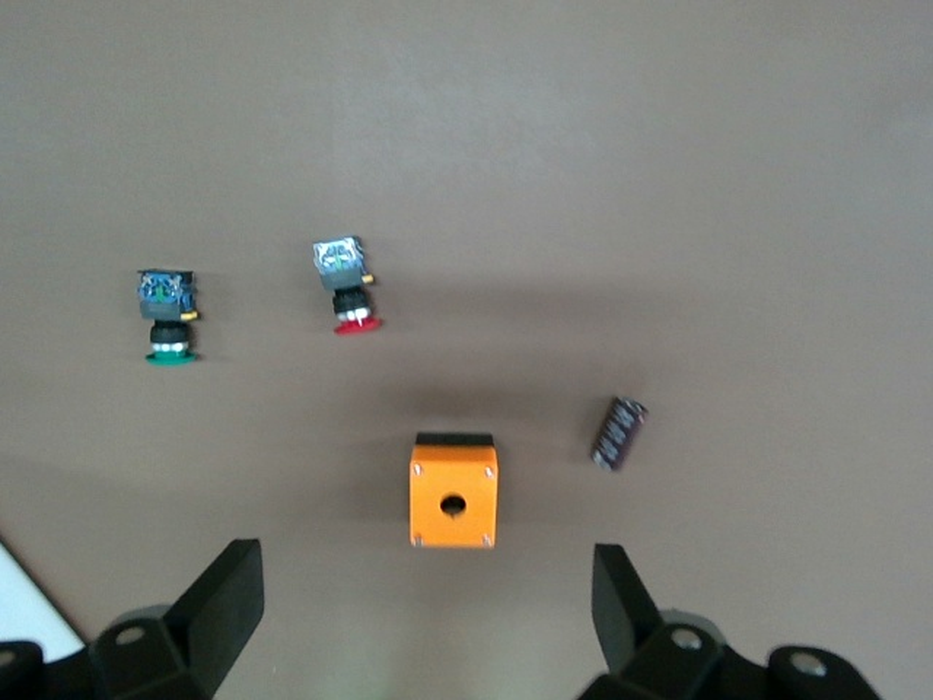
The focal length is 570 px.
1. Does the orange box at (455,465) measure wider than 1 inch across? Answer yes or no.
Yes
